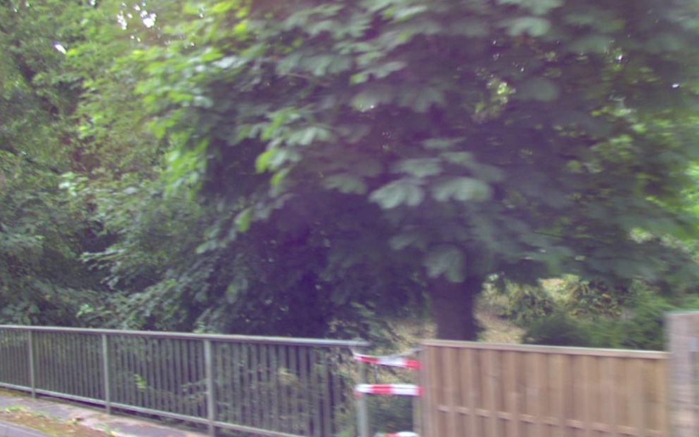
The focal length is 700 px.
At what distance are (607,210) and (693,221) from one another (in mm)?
795

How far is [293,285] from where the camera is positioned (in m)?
7.30

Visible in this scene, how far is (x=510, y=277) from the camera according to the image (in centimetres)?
559

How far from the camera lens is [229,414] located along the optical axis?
19.2m

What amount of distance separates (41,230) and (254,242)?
22.4 ft

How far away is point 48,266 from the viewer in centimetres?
1540

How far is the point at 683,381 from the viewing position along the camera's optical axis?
4.02 meters

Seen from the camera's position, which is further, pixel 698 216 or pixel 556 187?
pixel 698 216

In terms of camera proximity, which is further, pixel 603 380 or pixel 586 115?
pixel 586 115

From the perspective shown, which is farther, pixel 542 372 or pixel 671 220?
pixel 671 220

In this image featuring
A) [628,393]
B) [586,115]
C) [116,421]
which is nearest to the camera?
[628,393]

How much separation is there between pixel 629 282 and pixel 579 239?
52cm

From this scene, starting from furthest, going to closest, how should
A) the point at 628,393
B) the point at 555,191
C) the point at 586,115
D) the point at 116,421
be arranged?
the point at 116,421, the point at 555,191, the point at 586,115, the point at 628,393

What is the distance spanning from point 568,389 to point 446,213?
54.5 inches

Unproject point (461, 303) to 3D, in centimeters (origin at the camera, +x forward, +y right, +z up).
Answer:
(627, 102, -75)

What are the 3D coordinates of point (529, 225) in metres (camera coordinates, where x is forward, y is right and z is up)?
(5.16, 1.32, -0.06)

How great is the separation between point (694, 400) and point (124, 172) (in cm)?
1545

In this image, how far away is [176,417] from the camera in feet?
53.8

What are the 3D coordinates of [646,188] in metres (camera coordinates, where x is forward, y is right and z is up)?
(6.36, 2.68, 0.25)

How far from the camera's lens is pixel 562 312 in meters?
8.17

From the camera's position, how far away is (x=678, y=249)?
20.4 ft

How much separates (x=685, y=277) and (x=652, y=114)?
1449 millimetres

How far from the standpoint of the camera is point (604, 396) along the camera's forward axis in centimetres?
429
